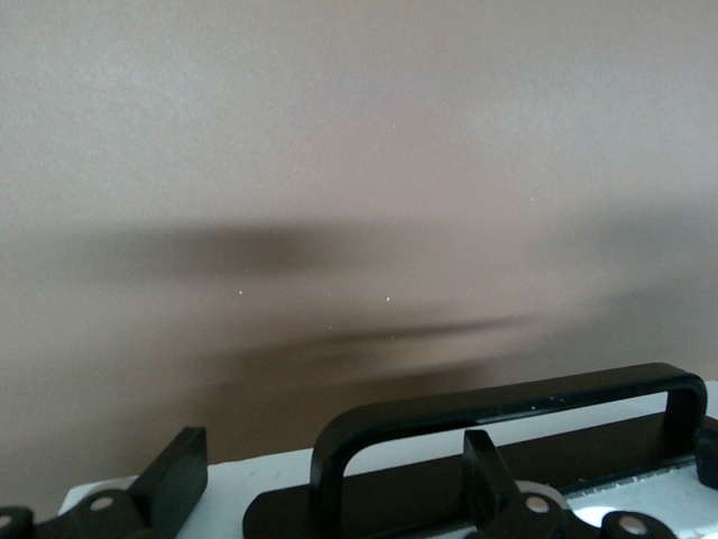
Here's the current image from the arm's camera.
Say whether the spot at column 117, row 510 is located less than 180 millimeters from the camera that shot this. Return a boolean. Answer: true
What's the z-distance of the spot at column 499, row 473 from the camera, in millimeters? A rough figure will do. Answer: 118 millimeters from the camera.
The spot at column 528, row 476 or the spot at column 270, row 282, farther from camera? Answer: The spot at column 270, row 282 is more distant.
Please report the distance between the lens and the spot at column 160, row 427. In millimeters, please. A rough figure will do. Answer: 261 millimeters, roughly.
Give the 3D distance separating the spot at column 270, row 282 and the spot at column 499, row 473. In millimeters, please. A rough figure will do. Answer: About 179 millimeters.
